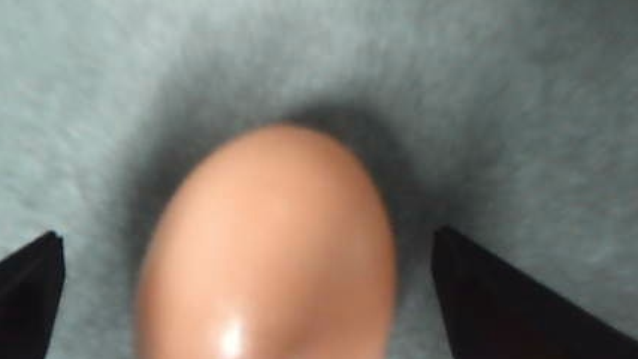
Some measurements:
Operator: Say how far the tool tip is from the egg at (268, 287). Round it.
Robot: 2 centimeters.
